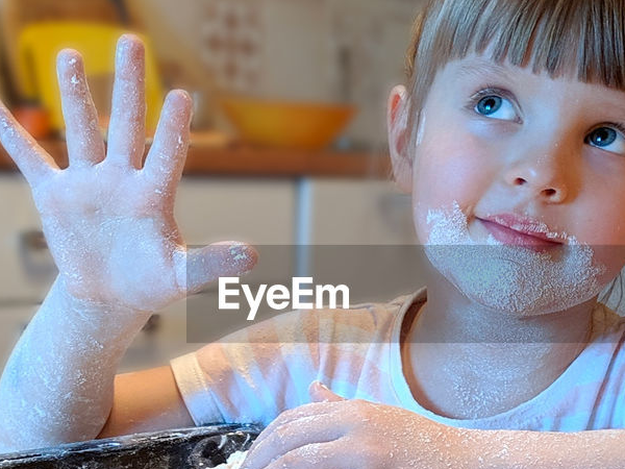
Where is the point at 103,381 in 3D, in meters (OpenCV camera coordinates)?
(-0.13, 0.09, 0.72)

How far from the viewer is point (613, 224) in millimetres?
698

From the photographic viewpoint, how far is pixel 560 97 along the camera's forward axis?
680 millimetres

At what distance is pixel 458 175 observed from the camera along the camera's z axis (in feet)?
2.34

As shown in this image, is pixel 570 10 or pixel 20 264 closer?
pixel 570 10

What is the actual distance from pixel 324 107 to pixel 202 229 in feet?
1.65

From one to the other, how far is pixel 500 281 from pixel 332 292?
0.97 feet

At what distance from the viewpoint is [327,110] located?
2269 millimetres

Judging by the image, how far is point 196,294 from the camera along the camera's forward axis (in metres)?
0.66

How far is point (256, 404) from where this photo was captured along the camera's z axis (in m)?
0.81

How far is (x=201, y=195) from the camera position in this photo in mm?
1891

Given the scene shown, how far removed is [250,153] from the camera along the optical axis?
195 cm

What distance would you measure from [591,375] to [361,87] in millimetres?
1993

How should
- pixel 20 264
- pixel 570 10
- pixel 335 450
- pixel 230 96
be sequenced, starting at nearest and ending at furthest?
pixel 335 450
pixel 570 10
pixel 20 264
pixel 230 96

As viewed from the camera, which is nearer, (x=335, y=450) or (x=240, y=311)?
(x=335, y=450)

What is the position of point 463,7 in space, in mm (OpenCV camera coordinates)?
(98, -147, 735)

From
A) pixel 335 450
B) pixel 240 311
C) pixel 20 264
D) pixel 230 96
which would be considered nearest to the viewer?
pixel 335 450

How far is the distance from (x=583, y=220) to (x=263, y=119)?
63.3 inches

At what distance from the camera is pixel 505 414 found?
0.76 m

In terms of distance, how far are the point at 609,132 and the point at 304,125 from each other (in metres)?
1.59

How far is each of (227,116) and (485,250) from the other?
1.77m

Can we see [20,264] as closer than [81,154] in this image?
No

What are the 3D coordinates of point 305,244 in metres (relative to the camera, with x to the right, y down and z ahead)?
(-0.01, 0.02, 2.03)
